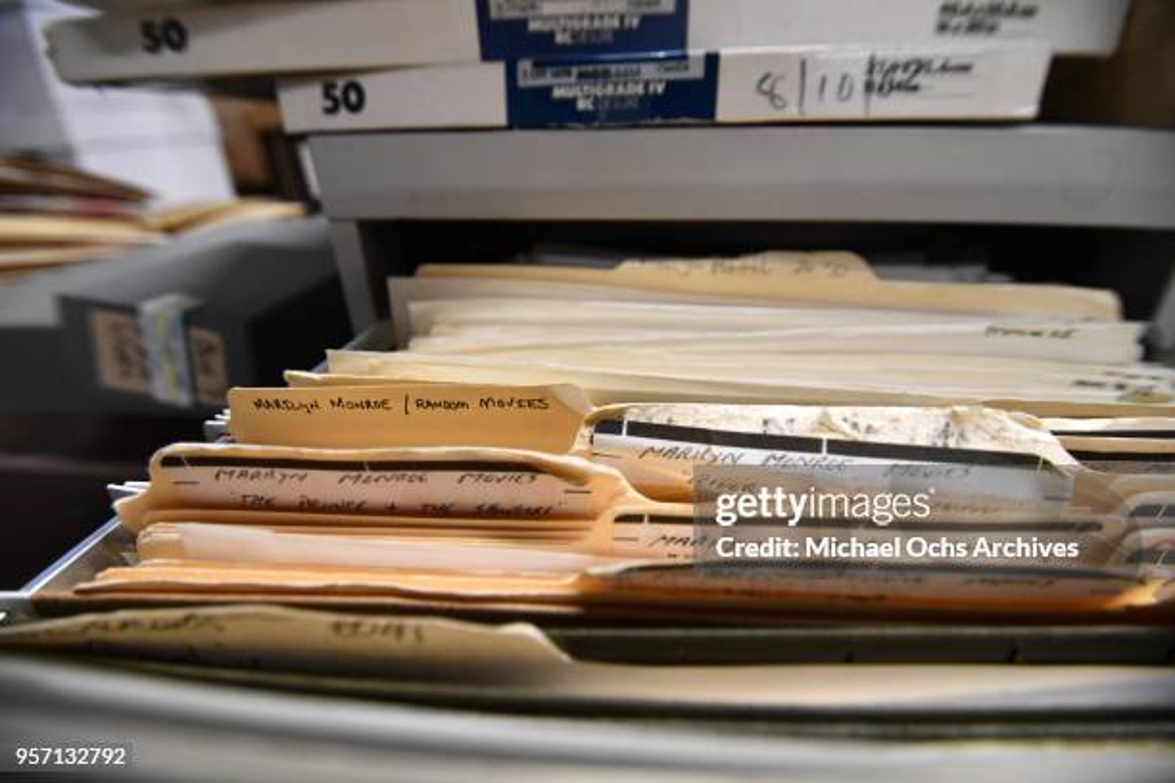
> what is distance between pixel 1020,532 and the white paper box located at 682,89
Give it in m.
0.220
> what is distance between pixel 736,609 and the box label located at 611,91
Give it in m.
0.227
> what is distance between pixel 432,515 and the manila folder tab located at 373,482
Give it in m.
0.023
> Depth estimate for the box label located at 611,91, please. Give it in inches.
12.4
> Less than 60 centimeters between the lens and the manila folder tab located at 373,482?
Yes.
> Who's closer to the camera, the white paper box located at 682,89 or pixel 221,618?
pixel 221,618
